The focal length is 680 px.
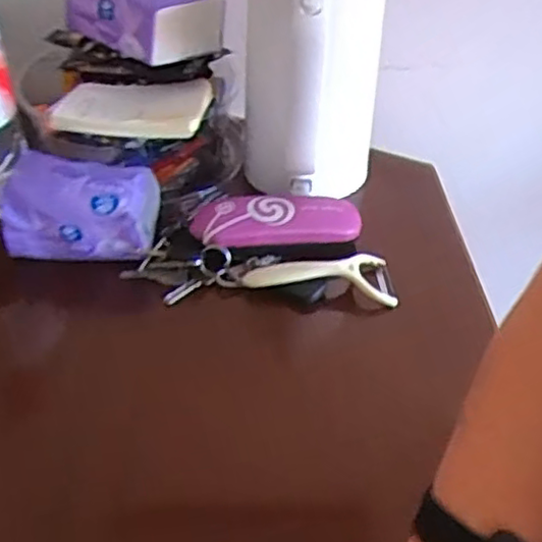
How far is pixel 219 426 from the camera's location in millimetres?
1181

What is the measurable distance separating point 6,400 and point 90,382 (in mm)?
121

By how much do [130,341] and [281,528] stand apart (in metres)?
0.727

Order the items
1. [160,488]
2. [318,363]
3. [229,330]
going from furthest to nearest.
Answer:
[160,488]
[318,363]
[229,330]

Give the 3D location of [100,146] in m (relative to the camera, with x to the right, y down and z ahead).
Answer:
(-0.169, -0.124, 0.675)

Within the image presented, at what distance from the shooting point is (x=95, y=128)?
623mm

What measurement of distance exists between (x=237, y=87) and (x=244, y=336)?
0.415 metres

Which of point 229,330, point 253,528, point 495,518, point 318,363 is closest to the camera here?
point 495,518

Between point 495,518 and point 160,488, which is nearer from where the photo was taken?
point 495,518

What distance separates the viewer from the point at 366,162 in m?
0.772

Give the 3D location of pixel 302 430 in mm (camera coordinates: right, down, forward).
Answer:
(57, 292, 1232)

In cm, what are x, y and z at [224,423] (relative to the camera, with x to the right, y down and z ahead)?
(-8.1, 26.8, 117.9)

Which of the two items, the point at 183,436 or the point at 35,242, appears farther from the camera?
the point at 183,436

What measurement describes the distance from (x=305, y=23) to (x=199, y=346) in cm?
57.0

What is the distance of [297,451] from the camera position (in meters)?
1.275

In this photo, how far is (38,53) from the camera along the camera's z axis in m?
0.741

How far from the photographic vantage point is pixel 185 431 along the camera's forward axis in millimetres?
1169

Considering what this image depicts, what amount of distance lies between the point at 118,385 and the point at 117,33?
566 millimetres

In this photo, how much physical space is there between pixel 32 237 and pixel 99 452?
0.581 metres

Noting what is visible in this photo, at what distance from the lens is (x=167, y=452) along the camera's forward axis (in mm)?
1176

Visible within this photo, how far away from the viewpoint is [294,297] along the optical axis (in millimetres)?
609

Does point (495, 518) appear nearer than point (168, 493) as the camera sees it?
Yes

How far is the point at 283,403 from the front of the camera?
118.0cm
